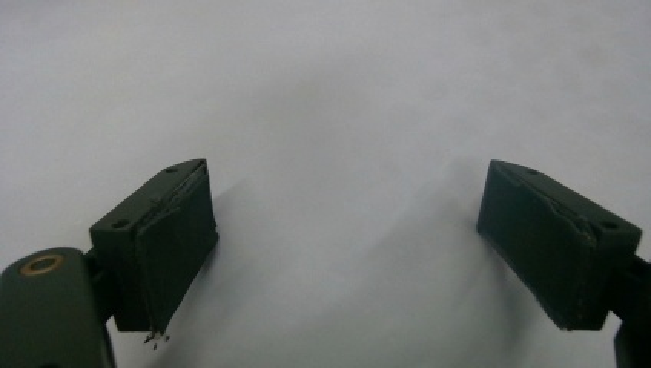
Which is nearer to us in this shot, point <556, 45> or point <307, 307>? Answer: Point <307, 307>.
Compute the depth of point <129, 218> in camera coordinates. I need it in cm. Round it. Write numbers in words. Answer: Six centimetres.
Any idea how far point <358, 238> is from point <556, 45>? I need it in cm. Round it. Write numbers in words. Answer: Twelve centimetres.
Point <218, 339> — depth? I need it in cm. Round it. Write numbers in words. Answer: Nine centimetres.
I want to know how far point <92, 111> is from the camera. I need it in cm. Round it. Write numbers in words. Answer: Twelve centimetres.
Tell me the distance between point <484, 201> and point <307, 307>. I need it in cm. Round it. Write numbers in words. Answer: Six centimetres.
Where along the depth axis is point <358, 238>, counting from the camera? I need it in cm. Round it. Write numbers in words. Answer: Ten centimetres.
